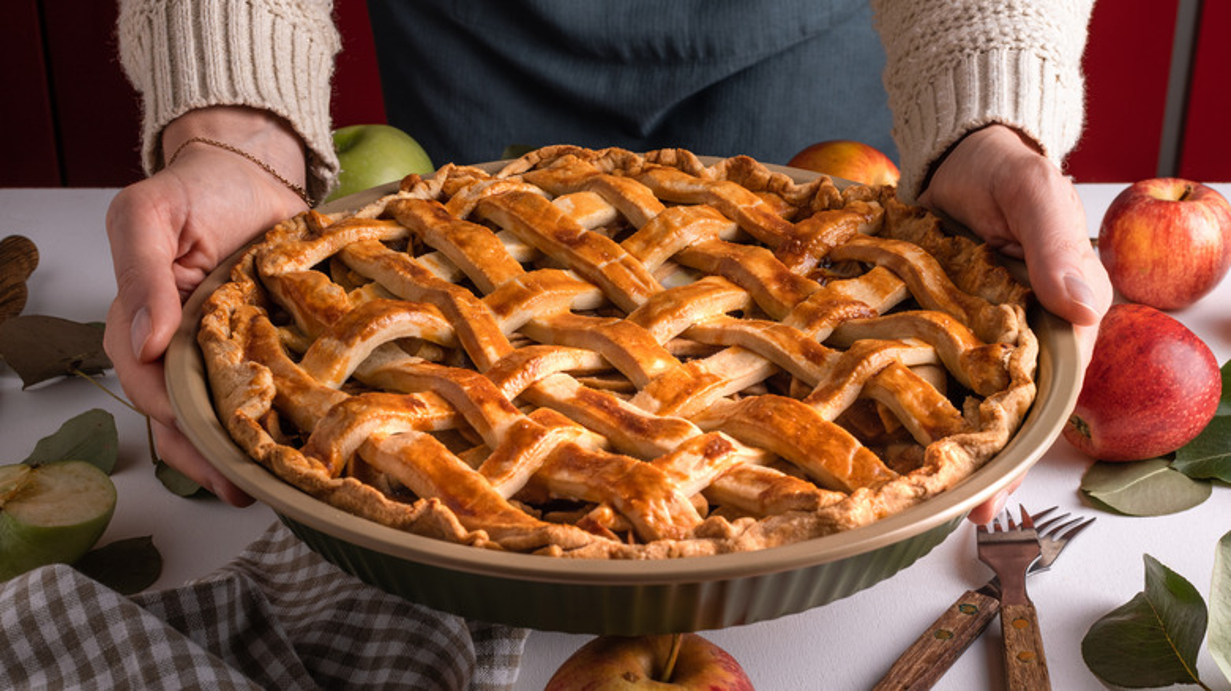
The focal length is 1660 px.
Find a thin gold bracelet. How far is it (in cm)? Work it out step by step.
Location: (250, 158)
Edge pixels: (185, 141), (311, 197)
Size in pixels = sqrt((311 - 185)^2 + (197 - 141)^2) = 138 px
Actual size ≈ 5.9 cm
Distance = focal length * actual size / size in pixels = 1660 * 5.9 / 138 = 71.0 cm
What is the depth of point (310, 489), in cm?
50.2
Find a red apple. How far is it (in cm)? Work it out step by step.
Location: (1143, 387)
Edge pixels: (1099, 458), (1182, 325)
Size in pixels = sqrt((1182 - 1099)^2 + (458 - 325)^2) = 157 px
Actual size ≈ 6.0 cm
Distance = focal length * actual size / size in pixels = 1660 * 6.0 / 157 = 63.4 cm
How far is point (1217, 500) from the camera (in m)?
0.63
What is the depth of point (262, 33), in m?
0.72
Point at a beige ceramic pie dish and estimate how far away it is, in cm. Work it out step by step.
Location: (621, 581)
Edge pixels: (198, 448), (1006, 486)
Size in pixels = sqrt((1006 - 198)^2 + (486 - 448)^2) = 809 px
Actual size ≈ 23.7 cm
Distance = focal length * actual size / size in pixels = 1660 * 23.7 / 809 = 48.6 cm
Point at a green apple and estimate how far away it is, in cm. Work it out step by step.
Location: (376, 156)
Edge pixels: (338, 161), (426, 152)
Size in pixels = sqrt((426 - 338)^2 + (161 - 152)^2) = 88 px
Actual size ≈ 4.4 cm
Distance = focal length * actual size / size in pixels = 1660 * 4.4 / 88 = 83.0 cm
